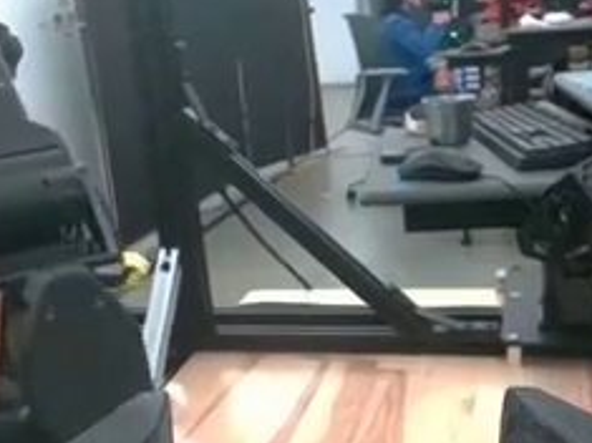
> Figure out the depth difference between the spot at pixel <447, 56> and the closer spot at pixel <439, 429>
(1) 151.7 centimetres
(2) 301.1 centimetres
2
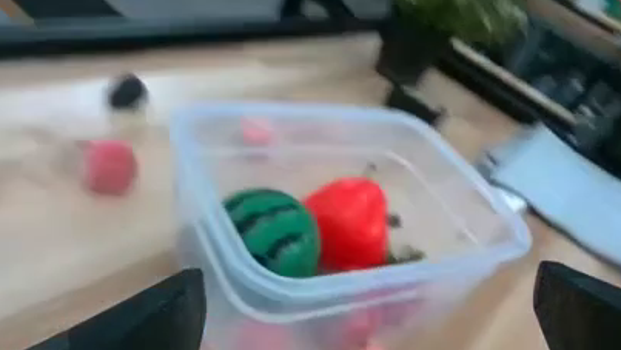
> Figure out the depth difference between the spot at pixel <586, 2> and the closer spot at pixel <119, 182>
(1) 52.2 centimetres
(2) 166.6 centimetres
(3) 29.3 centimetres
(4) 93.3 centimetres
2
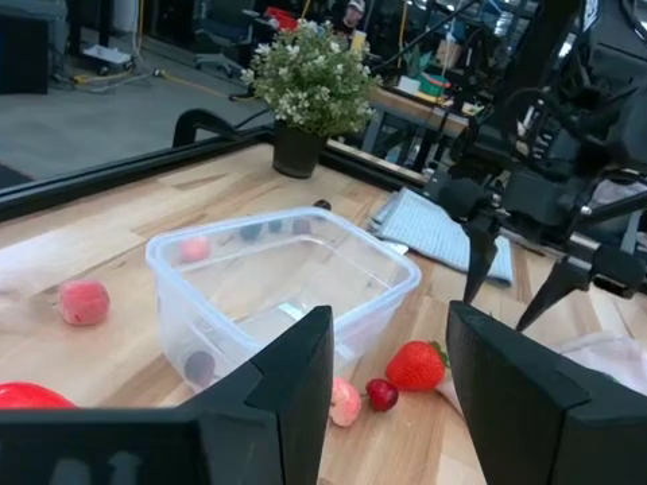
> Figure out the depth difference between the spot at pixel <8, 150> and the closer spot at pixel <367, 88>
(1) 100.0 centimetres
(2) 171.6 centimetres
2
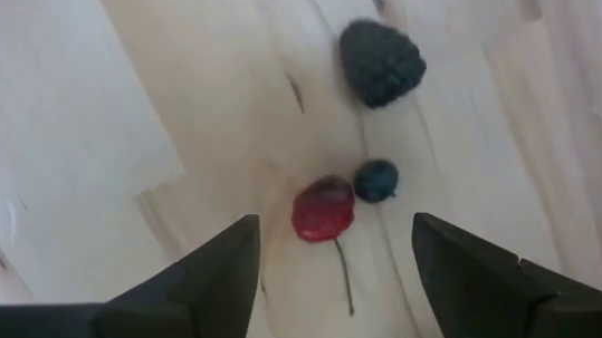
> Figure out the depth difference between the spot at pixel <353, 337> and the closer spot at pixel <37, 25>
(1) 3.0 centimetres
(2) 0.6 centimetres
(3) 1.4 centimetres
1
